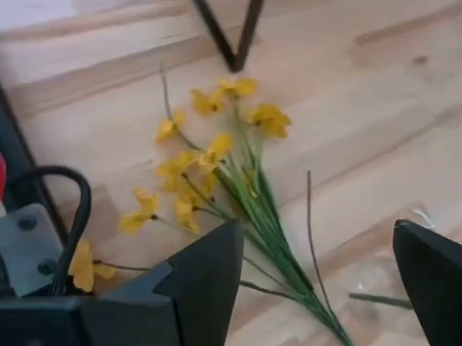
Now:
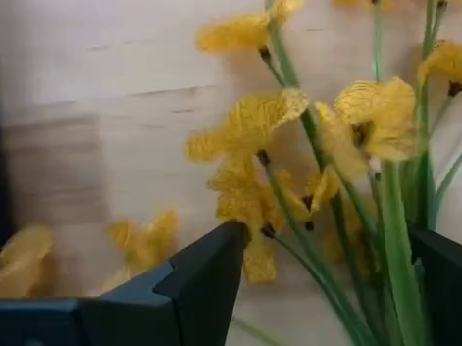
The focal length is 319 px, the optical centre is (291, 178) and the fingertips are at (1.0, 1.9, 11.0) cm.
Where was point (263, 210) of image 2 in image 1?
[187, 193]
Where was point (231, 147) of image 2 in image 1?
[168, 171]
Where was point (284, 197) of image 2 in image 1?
[198, 189]
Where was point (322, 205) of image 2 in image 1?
[215, 189]
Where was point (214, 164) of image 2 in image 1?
[163, 179]
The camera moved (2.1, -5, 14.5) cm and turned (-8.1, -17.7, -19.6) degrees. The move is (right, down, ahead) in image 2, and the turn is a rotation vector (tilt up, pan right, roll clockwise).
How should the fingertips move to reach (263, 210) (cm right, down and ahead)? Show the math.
Match in image 1: (187, 193)
Lens distortion: small
With the camera's turn undone = (187, 193) rotated by (8.1, 17.7, 19.6) degrees = (295, 131)
Shift in y = 131 - 210 = -79 px
Pixels from centre = 131 - 178 = -47 px
Depth = (focal length × move down - pixels from centre × move ahead) / shift = (319 × (-5) - (-47) × 14.5) / (-79) = (-1595 - (-681.5)) / (-79) = -913.5 / (-79) = 11.6 cm
Right of the camera = (x - centre x) × depth / focal length = (263 - 291) × 11.6 / 319 = -1.0 cm
Down from the camera = (y - centre y) × depth / focal length = (210 - 178) × 11.6 / 319 = 1.2 cm
From the fingertips = (right, down, depth) - fingertips = (-1.0, 1.2, 11.6) - (1.0, 1.9, 11.0) = (-2.0, -0.7, 0.6) cm
Between the fingers? maybe
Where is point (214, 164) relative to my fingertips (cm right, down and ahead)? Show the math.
Match in image 1: (163, 179)
Lens distortion: small
With the camera's turn undone = (163, 179) rotated by (8.1, 17.7, 19.6) degrees = (279, 111)
Shift in x = 279 - 214 = 65 px
Pixels from centre = 279 - 291 = -12 px
Depth = (focal length × move right - pixels from centre × move ahead) / shift = (319 × 2.1 - (-12) × 14.5) / 65 = (669.9 - (-174)) / 65 = 843.9 / 65 = 13.0 cm
Right of the camera = (x - centre x) × depth / focal length = (214 - 291) × 13.0 / 319 = -3.1 cm
Down from the camera = (y - centre y) × depth / focal length = (164 - 178) × 13.0 / 319 = -0.6 cm
From the fingertips = (right, down, depth) - fingertips = (-3.1, -0.6, 13.0) - (1.0, 1.9, 11.0) = (-4.1, -2.5, 2.0) cm
Between the fingers? no
